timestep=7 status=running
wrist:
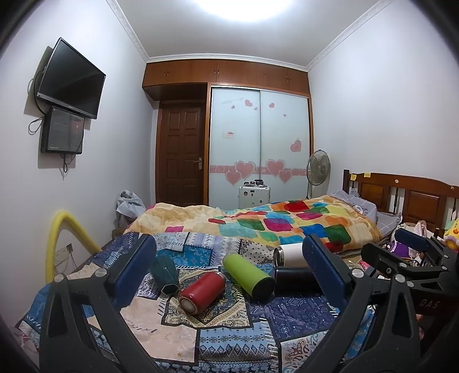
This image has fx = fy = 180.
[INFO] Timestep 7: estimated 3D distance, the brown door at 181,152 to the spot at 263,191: 1.6 m.
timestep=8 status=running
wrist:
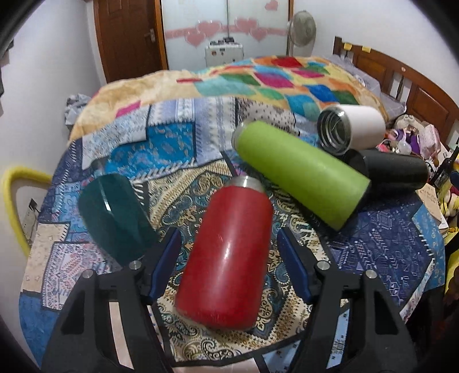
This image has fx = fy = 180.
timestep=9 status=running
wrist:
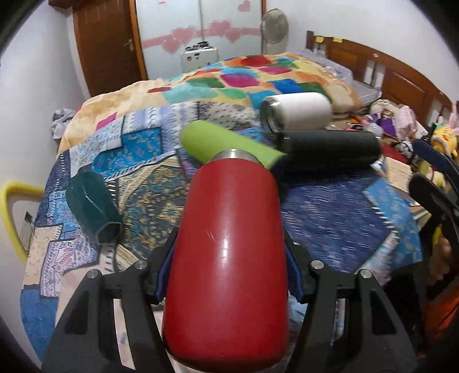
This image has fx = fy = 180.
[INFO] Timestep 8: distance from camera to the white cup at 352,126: 0.2 m.
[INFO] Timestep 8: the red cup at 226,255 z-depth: 0.1 m.
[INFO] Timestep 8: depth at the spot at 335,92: 0.6 m.
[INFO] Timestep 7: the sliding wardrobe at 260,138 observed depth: 2.3 m.
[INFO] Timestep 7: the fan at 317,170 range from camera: 1.9 m.
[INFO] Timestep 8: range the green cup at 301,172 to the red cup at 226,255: 0.1 m.
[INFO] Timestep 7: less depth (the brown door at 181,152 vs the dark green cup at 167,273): The dark green cup.
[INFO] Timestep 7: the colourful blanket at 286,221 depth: 1.0 m.
